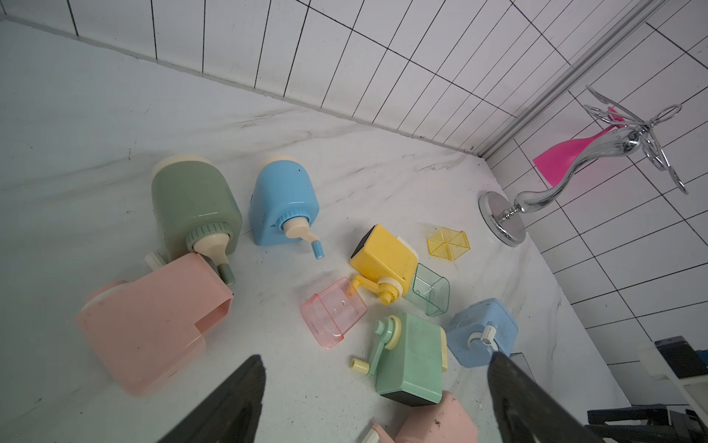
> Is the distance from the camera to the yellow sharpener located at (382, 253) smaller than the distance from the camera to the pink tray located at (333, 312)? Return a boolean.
False
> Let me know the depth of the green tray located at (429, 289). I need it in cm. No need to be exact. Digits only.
39
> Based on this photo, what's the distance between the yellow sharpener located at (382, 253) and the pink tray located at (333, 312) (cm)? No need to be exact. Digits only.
10
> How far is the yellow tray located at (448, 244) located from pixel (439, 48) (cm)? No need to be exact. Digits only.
36
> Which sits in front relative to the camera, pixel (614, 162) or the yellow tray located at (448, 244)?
yellow tray located at (448, 244)
